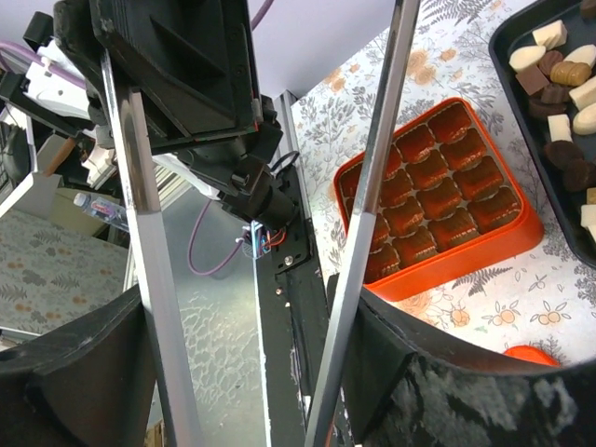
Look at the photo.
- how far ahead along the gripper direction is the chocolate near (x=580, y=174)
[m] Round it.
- 0.19 m.
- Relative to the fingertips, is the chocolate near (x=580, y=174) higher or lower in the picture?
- Higher.
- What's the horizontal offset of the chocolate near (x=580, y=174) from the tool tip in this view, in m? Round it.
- 0.30 m right.
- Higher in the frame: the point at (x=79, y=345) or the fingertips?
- The fingertips.
